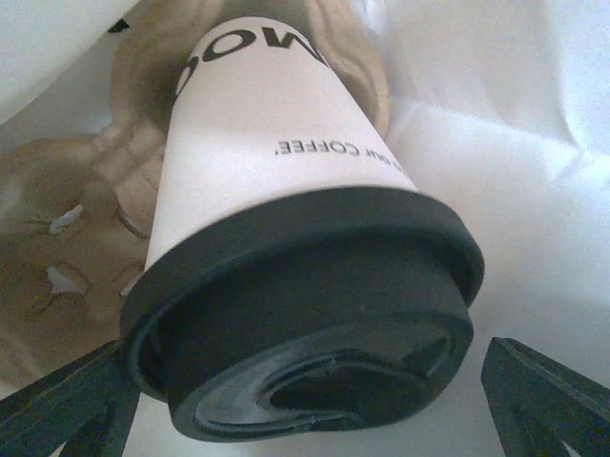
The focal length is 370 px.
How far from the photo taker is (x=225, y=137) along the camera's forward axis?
9.4cm

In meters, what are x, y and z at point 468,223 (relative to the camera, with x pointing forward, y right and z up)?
(0.199, 0.090, 0.003)

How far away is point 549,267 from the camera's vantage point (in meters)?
0.189

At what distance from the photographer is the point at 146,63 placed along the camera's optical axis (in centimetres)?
16.4

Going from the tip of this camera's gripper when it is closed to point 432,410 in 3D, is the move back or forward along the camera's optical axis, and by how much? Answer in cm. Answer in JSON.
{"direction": "forward", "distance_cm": 8.3}

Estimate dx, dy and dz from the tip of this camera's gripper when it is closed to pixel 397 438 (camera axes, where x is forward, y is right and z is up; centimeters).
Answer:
(8.2, 4.4, -6.7)

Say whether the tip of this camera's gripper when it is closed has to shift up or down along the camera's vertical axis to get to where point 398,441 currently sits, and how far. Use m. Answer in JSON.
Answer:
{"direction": "down", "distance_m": 0.069}

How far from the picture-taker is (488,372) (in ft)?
0.306

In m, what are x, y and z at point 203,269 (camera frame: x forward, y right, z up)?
(0.068, -0.018, -0.007)

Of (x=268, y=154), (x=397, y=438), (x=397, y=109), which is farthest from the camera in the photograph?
(x=397, y=109)

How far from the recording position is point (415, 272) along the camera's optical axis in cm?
7.6

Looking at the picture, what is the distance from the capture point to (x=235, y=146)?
9.0 cm

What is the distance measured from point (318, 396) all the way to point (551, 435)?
0.169 ft

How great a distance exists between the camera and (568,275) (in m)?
0.187

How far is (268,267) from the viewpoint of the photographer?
7.2 centimetres

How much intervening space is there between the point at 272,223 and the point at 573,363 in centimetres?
18.4

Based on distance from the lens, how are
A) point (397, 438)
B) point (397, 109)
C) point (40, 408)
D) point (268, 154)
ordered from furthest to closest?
point (397, 109)
point (397, 438)
point (268, 154)
point (40, 408)

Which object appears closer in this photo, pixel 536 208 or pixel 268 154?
pixel 268 154

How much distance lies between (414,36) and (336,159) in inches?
7.27

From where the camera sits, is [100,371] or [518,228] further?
[518,228]

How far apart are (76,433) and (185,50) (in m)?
0.149

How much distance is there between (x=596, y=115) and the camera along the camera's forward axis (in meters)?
0.201

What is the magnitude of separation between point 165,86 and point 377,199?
0.136 meters

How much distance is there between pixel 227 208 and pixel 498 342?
0.233 feet

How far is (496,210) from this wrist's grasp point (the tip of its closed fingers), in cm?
15.1

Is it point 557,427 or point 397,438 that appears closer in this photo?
point 557,427

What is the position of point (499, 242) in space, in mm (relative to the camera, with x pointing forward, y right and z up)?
(195, 104, -7)
